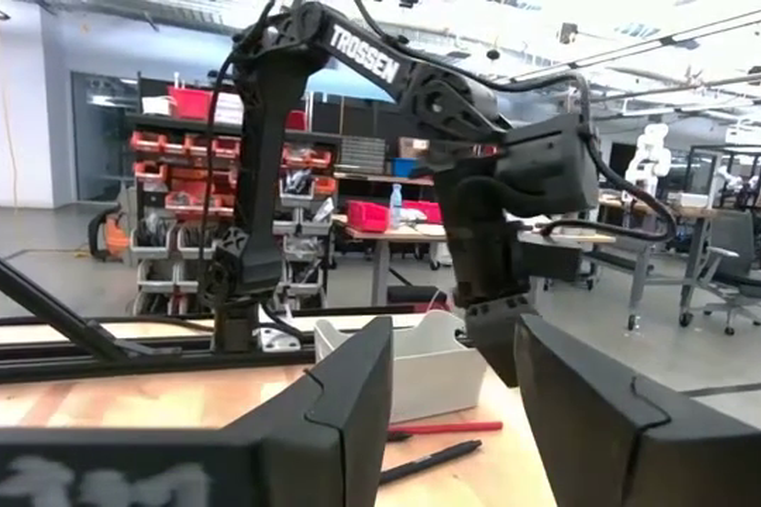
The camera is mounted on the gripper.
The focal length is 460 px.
From the fingertips, the distance to the white bin at <440, 368> comes to 41.0 cm.
